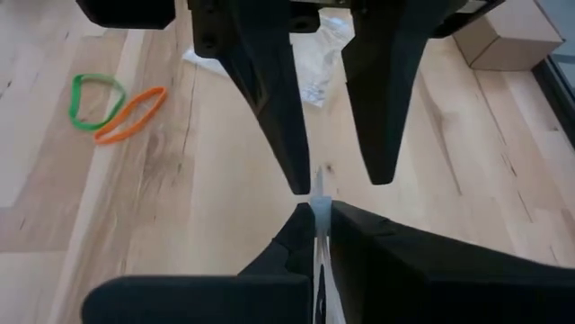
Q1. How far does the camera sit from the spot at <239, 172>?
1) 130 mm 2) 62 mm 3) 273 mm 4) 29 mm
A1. 3

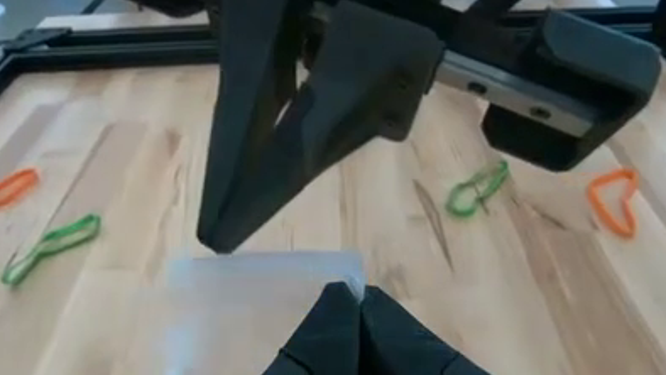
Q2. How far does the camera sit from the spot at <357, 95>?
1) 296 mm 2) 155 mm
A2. 2

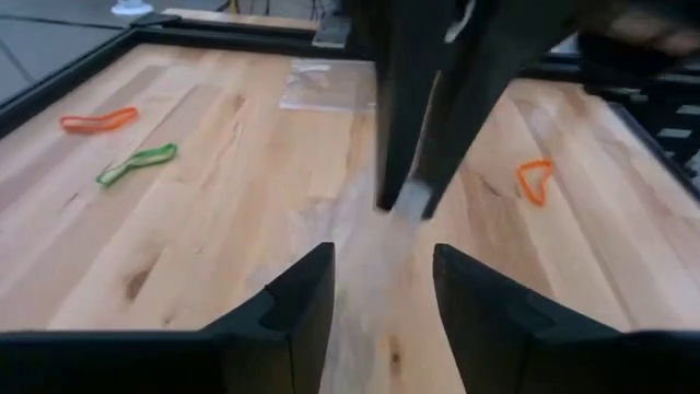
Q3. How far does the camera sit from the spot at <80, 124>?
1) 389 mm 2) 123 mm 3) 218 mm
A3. 1

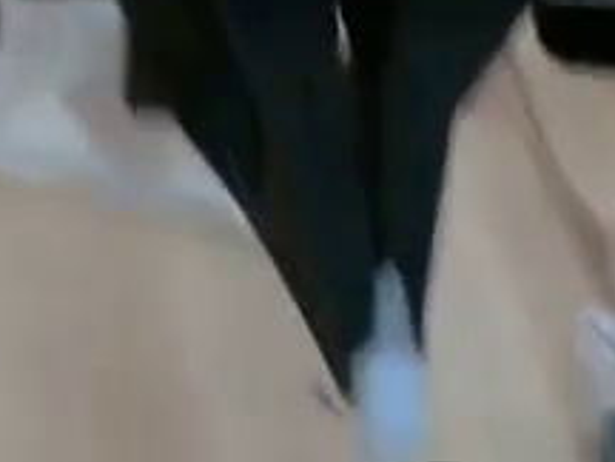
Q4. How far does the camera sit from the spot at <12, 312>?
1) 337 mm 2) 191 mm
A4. 1

